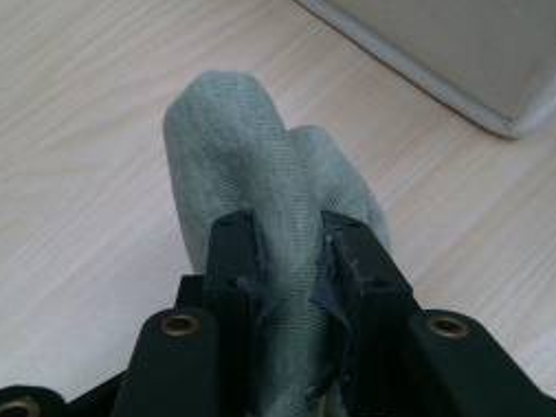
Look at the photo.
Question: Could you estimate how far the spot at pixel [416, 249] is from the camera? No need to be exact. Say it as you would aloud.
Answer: one hundred ninety millimetres

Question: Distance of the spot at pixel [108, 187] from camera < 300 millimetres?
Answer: yes

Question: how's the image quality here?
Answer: a bit soft and grainy

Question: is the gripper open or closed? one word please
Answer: closed

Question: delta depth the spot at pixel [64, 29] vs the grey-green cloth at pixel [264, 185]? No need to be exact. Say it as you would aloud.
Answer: one hundred thirty-three millimetres

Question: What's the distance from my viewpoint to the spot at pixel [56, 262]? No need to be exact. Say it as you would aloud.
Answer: one hundred eighty-seven millimetres

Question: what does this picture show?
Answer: a black gripper pinching a piece of grey-green fabric above a light wood-grain surface, with the corner of a pale object at the top right.

